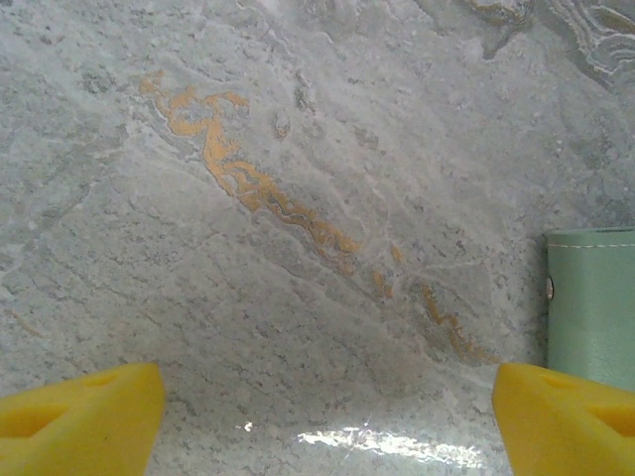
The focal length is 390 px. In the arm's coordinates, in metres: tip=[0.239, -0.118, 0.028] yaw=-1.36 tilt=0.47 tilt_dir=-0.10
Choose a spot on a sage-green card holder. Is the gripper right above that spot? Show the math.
Sage-green card holder: at (591, 262)
Spot straight below the gripper: (319, 364)
Offset right in the image ≈ 0.070 m
Offset up in the image ≈ 0.029 m
Image right, in the arm's axes = (cos(yaw), sin(yaw)) = (cos(-1.36), sin(-1.36)) = (0.209, -0.978)
Image up, in the arm's axes = (-sin(yaw), cos(yaw)) = (0.978, 0.209)
Move = offset right · image right + offset up · image up = 0.070 · (0.209, -0.978) + 0.029 · (0.978, 0.209) = (0.043, -0.062) m
New position = tip + move = (0.239, -0.118) + (0.043, -0.062) = (0.282, -0.180) m
Distance to move = √(0.043² + (-0.062)²) = 0.075 m
Lined up (within 0.02 m)? 0.075 ≥ 0.02, so no
